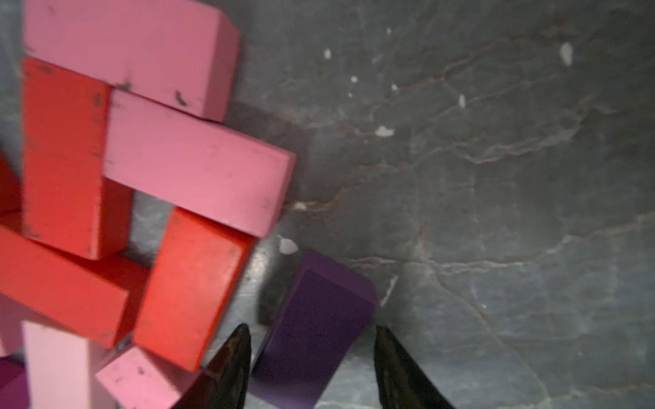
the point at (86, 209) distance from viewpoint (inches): 3.3
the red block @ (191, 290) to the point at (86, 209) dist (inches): 1.8
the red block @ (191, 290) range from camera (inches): 3.4
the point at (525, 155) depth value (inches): 3.1
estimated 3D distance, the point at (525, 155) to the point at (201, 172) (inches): 4.4
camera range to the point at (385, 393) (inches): 3.3
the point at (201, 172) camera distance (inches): 3.0
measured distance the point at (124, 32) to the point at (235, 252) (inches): 2.8
